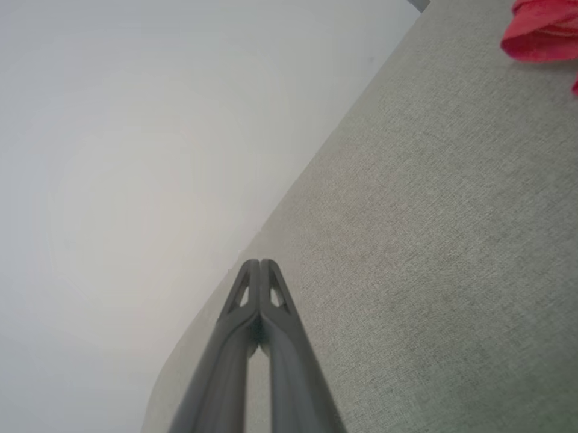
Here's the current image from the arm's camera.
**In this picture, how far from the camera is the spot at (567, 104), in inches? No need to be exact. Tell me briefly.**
In camera coordinates, the spot at (567, 104) has a depth of 6 in.

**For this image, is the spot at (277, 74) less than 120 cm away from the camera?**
Yes.

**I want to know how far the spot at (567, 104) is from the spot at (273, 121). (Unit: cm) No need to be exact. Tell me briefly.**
distance from the spot at (567, 104) to the spot at (273, 121) is roughly 46 cm

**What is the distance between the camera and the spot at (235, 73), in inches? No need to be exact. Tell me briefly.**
The estimated depth of the spot at (235, 73) from the camera is 20 in.

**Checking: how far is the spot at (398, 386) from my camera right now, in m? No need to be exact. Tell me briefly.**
The camera is separated from the spot at (398, 386) by 0.17 m.

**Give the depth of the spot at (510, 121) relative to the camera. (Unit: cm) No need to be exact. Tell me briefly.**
The camera sees the spot at (510, 121) at a depth of 18 cm.

